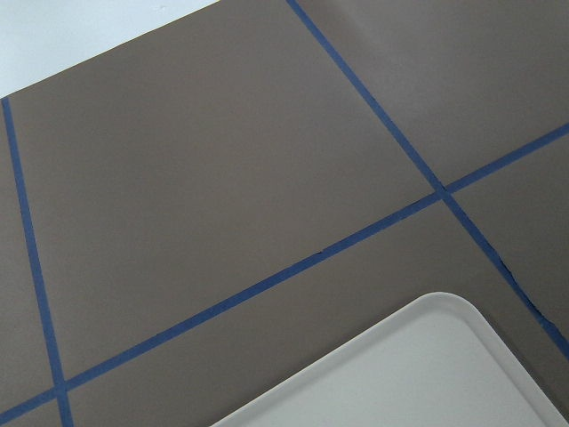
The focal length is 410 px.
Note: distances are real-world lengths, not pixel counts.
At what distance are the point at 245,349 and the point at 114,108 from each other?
0.338 metres

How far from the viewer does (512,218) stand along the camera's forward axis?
1.258ft

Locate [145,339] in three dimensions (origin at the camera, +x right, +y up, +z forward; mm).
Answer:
(-129, -114, 381)

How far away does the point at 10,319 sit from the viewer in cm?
40.7

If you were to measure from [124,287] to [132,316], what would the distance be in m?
0.031

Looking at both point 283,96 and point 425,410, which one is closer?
point 425,410

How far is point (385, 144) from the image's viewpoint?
43.6cm

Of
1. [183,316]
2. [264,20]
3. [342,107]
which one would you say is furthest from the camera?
[264,20]

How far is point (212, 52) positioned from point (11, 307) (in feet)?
1.215

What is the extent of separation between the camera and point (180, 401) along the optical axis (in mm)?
354

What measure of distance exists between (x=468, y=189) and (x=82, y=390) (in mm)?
404

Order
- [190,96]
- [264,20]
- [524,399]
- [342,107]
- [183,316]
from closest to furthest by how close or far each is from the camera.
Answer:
[524,399]
[183,316]
[342,107]
[190,96]
[264,20]

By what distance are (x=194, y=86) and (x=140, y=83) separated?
73mm

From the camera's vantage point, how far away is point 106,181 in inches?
18.28

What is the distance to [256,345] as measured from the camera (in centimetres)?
36.5

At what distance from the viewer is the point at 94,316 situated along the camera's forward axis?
0.397 metres

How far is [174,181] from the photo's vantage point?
0.452 metres

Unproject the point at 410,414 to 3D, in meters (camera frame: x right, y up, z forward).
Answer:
(0.099, -0.156, 0.326)

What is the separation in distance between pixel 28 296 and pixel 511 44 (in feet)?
1.935

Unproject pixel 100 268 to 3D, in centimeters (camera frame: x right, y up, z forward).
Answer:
(-18.7, -5.3, 41.8)

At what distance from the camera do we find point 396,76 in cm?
47.3

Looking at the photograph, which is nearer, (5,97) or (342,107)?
(342,107)

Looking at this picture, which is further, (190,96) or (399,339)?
(190,96)
